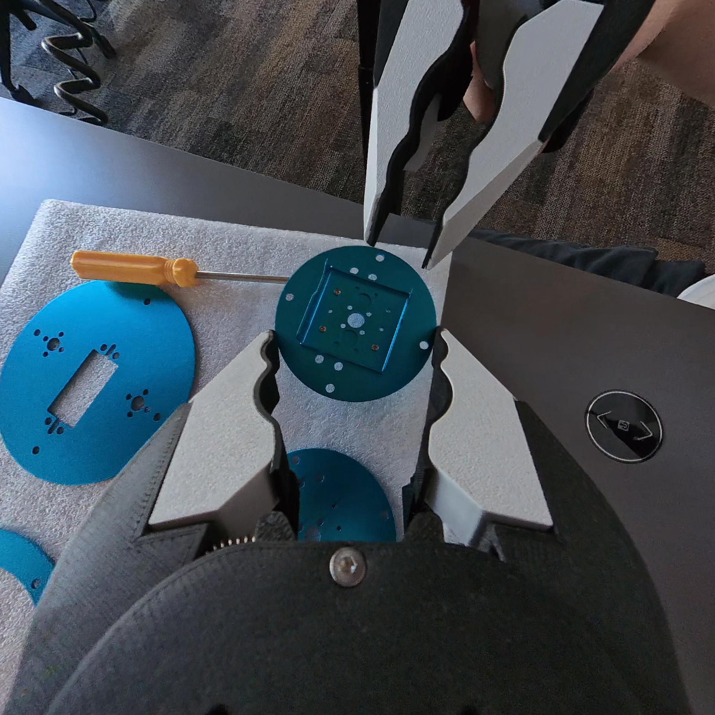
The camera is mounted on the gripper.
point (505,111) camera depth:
12 centimetres
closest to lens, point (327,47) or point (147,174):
point (147,174)
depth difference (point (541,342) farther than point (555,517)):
10 centimetres
